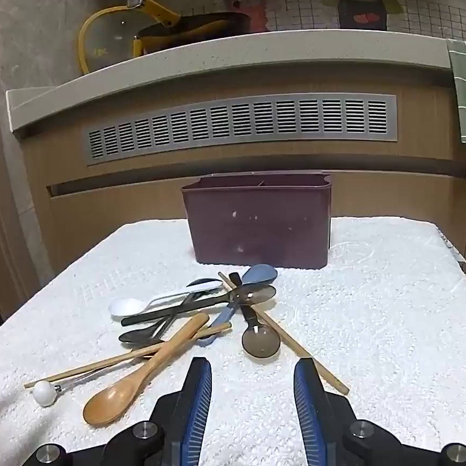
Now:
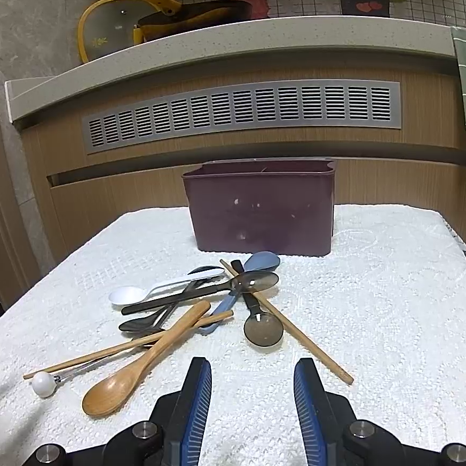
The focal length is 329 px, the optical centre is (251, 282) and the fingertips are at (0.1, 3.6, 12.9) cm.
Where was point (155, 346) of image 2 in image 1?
[155, 357]
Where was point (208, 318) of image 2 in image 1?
[207, 330]
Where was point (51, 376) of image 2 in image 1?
[52, 385]
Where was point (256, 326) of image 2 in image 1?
[254, 338]
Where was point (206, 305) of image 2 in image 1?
[205, 316]
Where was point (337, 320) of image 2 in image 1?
[333, 332]
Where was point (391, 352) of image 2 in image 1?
[385, 363]
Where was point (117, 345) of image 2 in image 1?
[116, 355]
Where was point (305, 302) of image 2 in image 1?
[301, 315]
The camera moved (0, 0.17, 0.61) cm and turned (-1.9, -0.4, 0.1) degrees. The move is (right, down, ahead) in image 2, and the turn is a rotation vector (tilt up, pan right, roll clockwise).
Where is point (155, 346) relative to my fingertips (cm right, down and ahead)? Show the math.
In image 1: (155, 357)
Lens distortion: small
With the camera's turn undone = (155, 357) rotated by (1.9, 0.4, -0.1) degrees = (158, 346)
Disparity in x = 158 − 155 = 3 px, too small to triangulate
Estimated depth ≈ 25.7 cm
Right of the camera ≈ -7.8 cm
Down from the camera ≈ 5.2 cm
From the fingertips = (right, down, depth) − fingertips = (-7.8, 5.2, 25.7) − (0.1, 3.6, 12.9) = (-7.9, 1.6, 12.8) cm
Between the fingers? no
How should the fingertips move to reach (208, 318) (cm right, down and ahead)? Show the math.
In image 1: (207, 330)
Lens distortion: small
With the camera's turn undone = (207, 330) rotated by (1.9, 0.4, -0.1) degrees = (210, 319)
Disparity in x = 210 − 208 = 2 px, too small to triangulate
Estimated depth ≈ 29.0 cm
Right of the camera = (x − centre x) × depth ÷ focal length = (208 − 251) × 29.0 ÷ 329 = -3.8 cm
Down from the camera = (y − centre y) × depth ÷ focal length = (318 − 282) × 29.0 ÷ 329 = 3.2 cm
From the fingertips = (right, down, depth) − fingertips = (-3.8, 3.2, 29.0) − (0.1, 3.6, 12.9) = (-3.9, -0.4, 16.1) cm
Between the fingers? no
